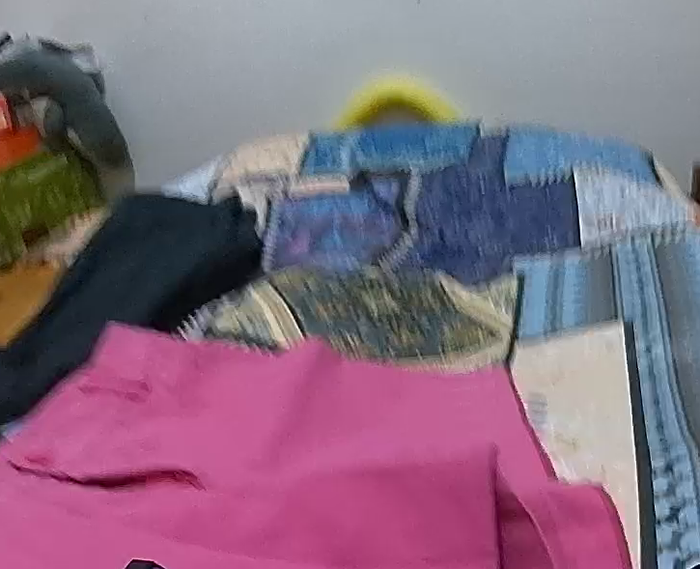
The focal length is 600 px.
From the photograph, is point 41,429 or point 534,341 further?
point 534,341

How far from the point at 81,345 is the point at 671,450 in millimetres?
437

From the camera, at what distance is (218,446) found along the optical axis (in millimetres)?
325

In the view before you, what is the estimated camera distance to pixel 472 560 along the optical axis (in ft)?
0.623

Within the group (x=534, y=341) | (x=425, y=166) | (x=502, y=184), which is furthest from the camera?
(x=425, y=166)

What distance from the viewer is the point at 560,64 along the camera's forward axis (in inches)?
55.54

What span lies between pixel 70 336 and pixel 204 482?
30.2cm

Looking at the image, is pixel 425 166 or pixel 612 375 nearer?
pixel 612 375

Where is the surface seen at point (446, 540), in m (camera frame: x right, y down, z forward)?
(0.034, 0.091, 0.197)

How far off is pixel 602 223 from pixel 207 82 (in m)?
1.407

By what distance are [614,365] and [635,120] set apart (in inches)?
50.59

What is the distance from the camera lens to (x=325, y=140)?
90.2 cm

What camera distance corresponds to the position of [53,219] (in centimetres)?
165.0

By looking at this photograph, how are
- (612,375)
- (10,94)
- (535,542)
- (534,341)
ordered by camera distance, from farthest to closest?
(10,94) > (534,341) > (612,375) > (535,542)

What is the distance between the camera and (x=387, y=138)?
893mm

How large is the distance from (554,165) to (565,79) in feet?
2.963

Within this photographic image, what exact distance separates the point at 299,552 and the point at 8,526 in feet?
0.460

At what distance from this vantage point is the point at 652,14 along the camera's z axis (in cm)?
127.6

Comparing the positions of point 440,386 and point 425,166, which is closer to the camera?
point 440,386

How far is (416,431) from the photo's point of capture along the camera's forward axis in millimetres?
346

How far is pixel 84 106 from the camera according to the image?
1.652m

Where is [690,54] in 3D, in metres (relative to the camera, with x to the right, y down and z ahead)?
(0.843, -0.645, 1.292)

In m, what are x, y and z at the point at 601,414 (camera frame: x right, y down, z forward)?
(0.153, 0.076, 0.335)
